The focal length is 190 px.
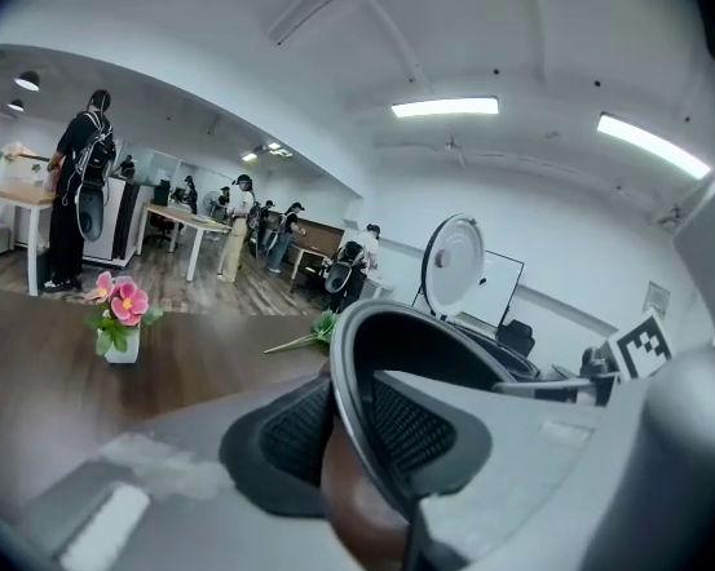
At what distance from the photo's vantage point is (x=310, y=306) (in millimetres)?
2938

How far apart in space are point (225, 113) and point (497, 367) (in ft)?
10.033

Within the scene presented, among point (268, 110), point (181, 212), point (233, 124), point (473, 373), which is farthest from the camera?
point (233, 124)

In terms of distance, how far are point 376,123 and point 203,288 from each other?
11.840 ft

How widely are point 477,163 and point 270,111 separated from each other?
3.054 meters

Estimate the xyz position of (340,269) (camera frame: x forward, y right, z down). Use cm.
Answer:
(272.2, -23.3, -22.4)

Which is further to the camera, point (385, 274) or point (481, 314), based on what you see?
point (385, 274)

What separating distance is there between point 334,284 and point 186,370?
7.998 ft

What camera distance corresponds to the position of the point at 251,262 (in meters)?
3.811

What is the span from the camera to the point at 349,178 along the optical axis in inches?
124.20

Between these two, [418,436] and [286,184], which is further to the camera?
[286,184]

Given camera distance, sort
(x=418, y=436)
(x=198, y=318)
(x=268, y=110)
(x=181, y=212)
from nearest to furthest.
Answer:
(x=418, y=436) < (x=198, y=318) < (x=268, y=110) < (x=181, y=212)

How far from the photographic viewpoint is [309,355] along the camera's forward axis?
481mm

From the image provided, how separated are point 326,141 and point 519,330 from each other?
3806mm

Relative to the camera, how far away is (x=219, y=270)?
8.323ft

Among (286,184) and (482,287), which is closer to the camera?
(482,287)

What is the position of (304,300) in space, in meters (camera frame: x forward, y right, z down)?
(3.087, -0.850, 0.245)

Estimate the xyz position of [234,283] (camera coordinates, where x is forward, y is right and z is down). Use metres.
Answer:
(2.523, -1.756, -0.015)

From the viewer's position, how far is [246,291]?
2468 mm

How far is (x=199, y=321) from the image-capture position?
0.396 m

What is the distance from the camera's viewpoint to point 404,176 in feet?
10.648

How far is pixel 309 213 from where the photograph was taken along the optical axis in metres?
4.578

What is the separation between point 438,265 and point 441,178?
319.1cm
